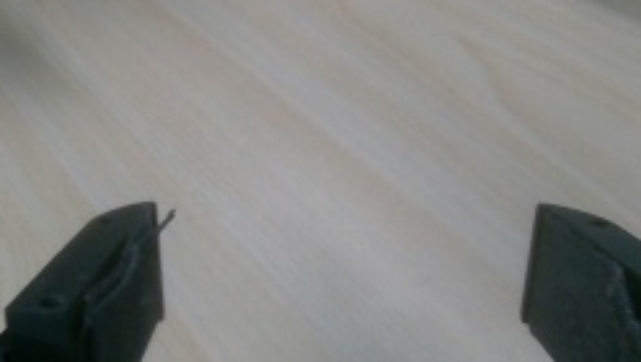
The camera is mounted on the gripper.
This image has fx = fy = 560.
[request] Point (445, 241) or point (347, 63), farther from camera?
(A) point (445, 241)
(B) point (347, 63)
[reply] B
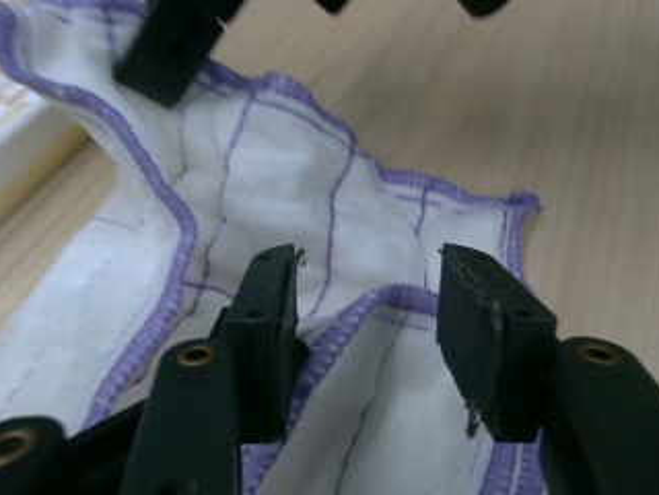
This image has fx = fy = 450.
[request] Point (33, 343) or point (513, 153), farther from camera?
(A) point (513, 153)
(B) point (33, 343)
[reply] A
